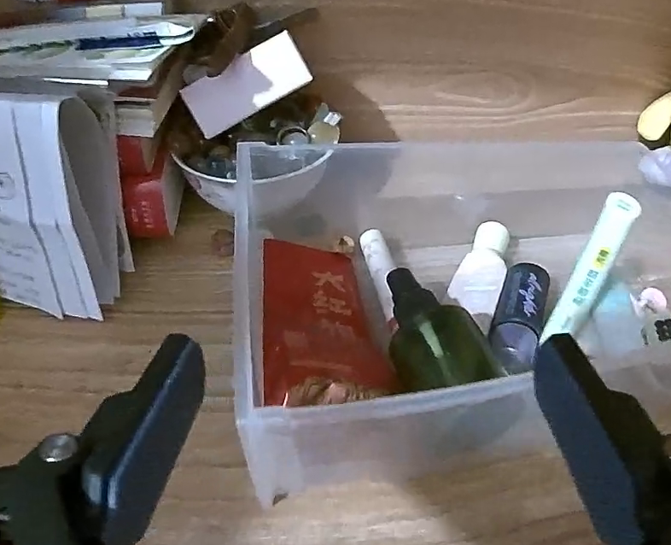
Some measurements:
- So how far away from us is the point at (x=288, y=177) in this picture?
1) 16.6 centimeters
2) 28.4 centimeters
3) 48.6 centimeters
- 2
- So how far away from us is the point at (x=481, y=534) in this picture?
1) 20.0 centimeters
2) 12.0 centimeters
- 1
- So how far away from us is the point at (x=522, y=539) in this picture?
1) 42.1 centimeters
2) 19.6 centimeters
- 2
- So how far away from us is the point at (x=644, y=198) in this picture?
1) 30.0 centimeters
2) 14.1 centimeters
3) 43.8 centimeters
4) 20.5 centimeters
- 1
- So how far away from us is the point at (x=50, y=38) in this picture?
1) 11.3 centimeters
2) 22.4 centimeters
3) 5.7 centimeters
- 2
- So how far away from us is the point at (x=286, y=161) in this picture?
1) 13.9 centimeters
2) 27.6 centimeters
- 2
